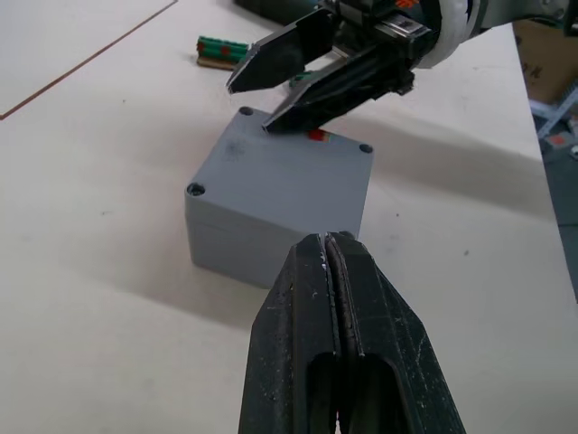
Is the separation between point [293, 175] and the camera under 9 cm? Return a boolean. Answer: false
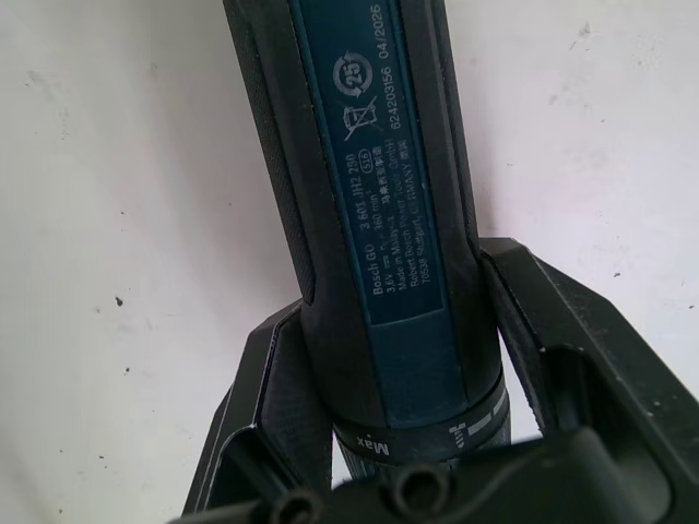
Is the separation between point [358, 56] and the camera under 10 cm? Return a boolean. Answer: true
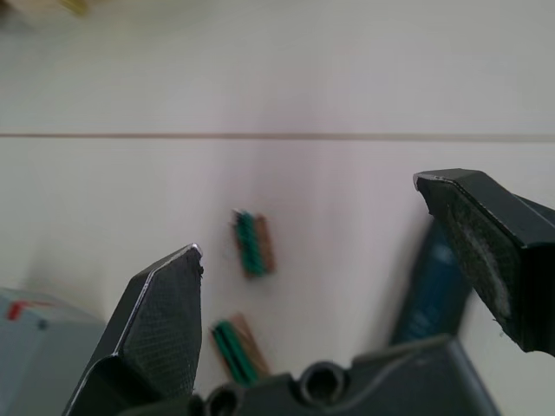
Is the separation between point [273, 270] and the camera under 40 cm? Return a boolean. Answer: true
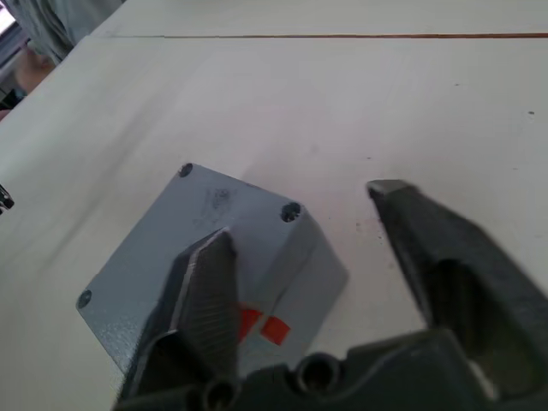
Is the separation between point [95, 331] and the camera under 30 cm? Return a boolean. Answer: true
